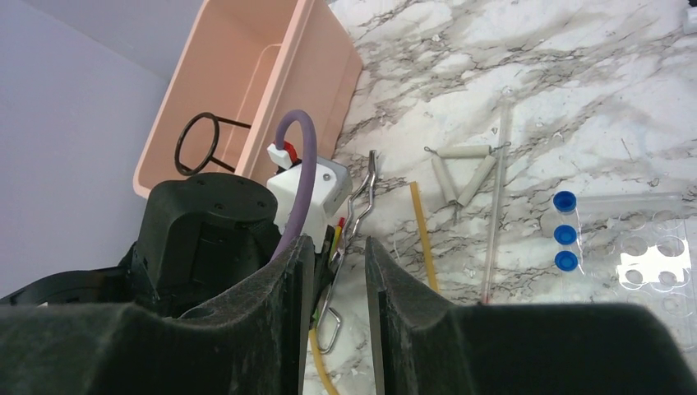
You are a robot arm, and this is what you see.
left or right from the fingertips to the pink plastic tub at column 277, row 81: Left
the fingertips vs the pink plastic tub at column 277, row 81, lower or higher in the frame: Lower
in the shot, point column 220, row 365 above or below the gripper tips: Below
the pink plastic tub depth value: 34 centimeters
